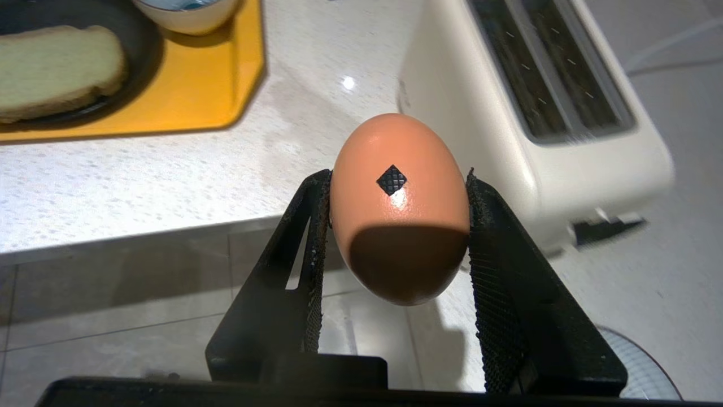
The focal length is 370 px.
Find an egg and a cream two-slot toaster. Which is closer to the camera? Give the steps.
Egg: at (397, 194), depth ~ 10.8 cm
Cream two-slot toaster: at (515, 83), depth ~ 26.0 cm
Compare the depths: 10.8 < 26.0
Closer: egg
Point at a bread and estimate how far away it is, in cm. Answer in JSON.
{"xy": [61, 61], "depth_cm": 36.0}
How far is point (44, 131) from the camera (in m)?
0.35
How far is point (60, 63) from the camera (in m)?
0.36
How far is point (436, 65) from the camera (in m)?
0.31
